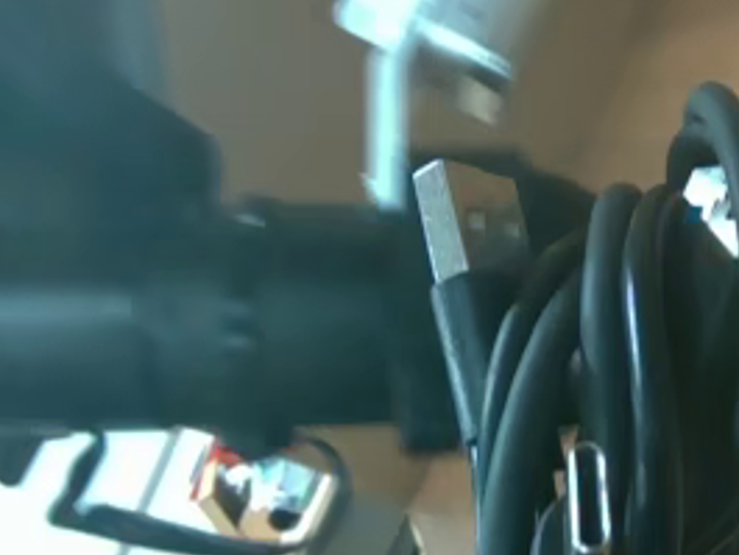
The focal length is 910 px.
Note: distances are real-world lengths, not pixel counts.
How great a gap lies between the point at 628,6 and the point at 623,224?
32.45 inches

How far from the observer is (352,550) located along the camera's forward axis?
2196 millimetres

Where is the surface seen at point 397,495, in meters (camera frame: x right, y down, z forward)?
(0.032, 0.219, 0.926)

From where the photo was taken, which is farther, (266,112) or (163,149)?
(266,112)

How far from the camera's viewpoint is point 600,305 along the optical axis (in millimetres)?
87

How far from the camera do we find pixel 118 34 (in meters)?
0.198

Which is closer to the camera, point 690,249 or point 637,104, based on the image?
point 690,249

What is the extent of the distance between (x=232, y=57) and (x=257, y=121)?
0.199 feet

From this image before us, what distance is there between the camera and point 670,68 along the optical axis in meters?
0.705

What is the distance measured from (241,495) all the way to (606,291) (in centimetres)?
208.7

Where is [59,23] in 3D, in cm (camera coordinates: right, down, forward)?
(-5.8, -4.9, 19.0)

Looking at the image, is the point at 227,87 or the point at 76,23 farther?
the point at 227,87

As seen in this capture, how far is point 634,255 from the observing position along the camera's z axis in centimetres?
8.8

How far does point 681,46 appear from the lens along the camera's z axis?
0.697 meters

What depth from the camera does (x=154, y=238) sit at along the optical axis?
215mm

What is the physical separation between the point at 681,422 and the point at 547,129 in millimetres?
803

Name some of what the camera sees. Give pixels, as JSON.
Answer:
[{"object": "looped cords", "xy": [645, 380]}]

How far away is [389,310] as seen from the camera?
0.666 feet
